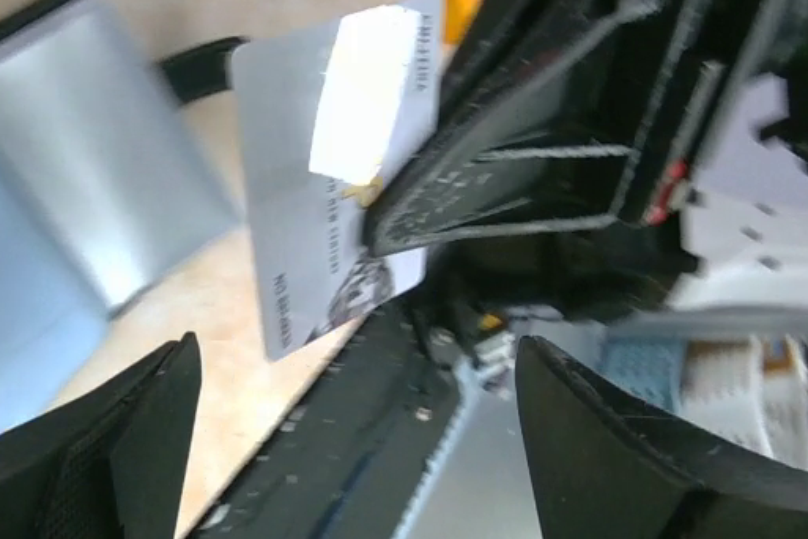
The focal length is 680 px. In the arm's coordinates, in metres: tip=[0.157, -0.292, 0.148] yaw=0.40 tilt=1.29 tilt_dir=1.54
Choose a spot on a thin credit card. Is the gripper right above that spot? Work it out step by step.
Thin credit card: pixel (333, 82)
Going straight down, the gripper lands at: (41, 365)
Offset right in the image ≈ -0.015 m (measured in the arm's xy plane; from this camera angle, the point appears right of the landing spot)
Offset up in the image ≈ 0.057 m
Image right, in the arm's axes = (cos(yaw), sin(yaw)) = (cos(0.40), sin(0.40)) = (0.921, 0.389)
Image up, in the arm's axes = (-sin(yaw), cos(yaw)) = (-0.389, 0.921)
Move = offset right × image right + offset up × image up = -0.015 × (0.921, 0.389) + 0.057 × (-0.389, 0.921) = (-0.036, 0.047) m
New position = tip + move = (0.157, -0.292) + (-0.036, 0.047) = (0.121, -0.245) m
Length of the move = √((-0.036)² + 0.047²) = 0.059 m
Lined up (within 0.02 m)? 0.059 ≥ 0.02, so no
